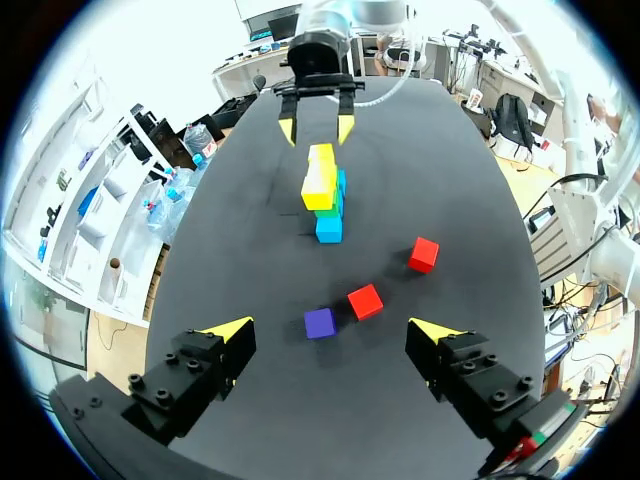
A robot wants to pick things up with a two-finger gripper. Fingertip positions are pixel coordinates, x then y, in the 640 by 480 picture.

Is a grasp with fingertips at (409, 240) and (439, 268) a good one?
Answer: Yes

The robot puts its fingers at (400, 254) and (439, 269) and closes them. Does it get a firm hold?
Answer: Yes

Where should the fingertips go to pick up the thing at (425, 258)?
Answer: [[403, 251], [438, 265]]

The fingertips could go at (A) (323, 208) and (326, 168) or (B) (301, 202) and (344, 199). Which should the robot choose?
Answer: B

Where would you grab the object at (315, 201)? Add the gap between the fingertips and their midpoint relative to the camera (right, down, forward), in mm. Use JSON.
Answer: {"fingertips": [[299, 188], [351, 185]], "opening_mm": 70, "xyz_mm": [-6, -76, 267]}

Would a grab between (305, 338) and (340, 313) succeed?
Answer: Yes

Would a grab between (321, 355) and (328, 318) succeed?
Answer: No

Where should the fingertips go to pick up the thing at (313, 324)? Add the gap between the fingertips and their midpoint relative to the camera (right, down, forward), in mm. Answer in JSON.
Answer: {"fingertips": [[302, 328], [344, 321]], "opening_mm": 52, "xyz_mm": [-8, 96, 239]}

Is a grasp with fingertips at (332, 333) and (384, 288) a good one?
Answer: No

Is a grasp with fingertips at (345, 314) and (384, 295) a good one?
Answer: Yes

